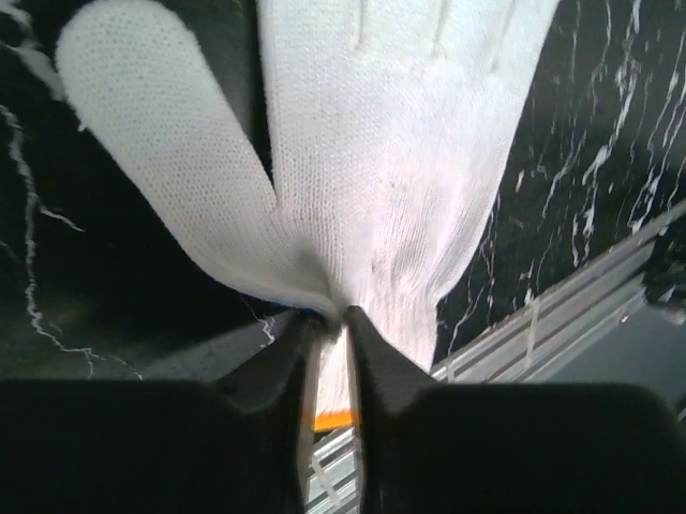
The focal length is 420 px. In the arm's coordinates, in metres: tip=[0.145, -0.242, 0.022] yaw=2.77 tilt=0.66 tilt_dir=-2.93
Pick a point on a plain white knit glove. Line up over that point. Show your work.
Plain white knit glove: at (397, 99)
Spot straight below the gripper: (332, 313)
Offset right in the image ~ 0.027 m
Offset up in the image ~ 0.068 m
Image right, in the arm's axes = (cos(yaw), sin(yaw)) = (cos(2.77), sin(2.77)) = (-0.932, 0.363)
Image up, in the arm's axes = (-sin(yaw), cos(yaw)) = (-0.363, -0.932)
Move = offset right * image right + offset up * image up = 0.027 * (-0.932, 0.363) + 0.068 * (-0.363, -0.932) = (-0.050, -0.054) m
Target = tip + move = (0.145, -0.242) + (-0.050, -0.054) = (0.095, -0.296) m
Distance to move = sqrt((-0.050)**2 + (-0.054)**2) = 0.074 m
Lined up before moving (within 0.02 m)? 0.074 >= 0.02, so no
